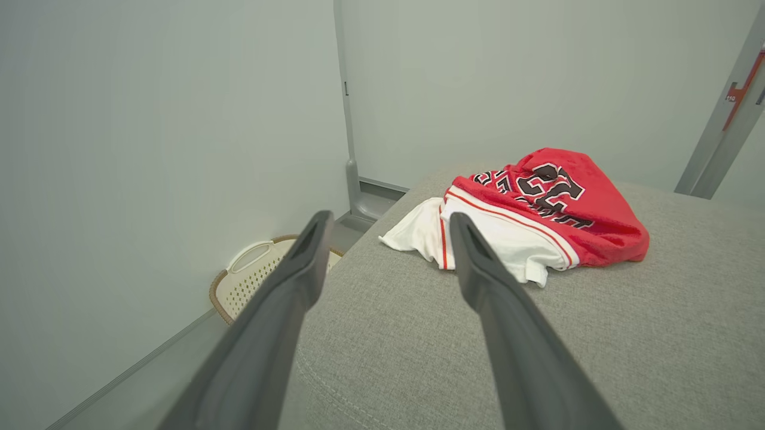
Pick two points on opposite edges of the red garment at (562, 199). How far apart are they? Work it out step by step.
Real size ≈ 19.5 cm
Edges: (512, 165), (645, 254)
Apparent size = sqrt((645 - 512)^2 + (254 - 165)^2) = 160 px
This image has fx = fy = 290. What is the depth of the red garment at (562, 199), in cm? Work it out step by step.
Depth = focal length * real size / apparent size = 290 * 19.5 / 160 = 35.3 cm
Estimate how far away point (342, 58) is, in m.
0.74
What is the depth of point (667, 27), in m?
0.56
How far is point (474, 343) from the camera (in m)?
0.25
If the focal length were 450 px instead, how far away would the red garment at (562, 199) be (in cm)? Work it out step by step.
Depth = focal length * real size / apparent size = 450 * 19.5 / 160 = 54.8 cm
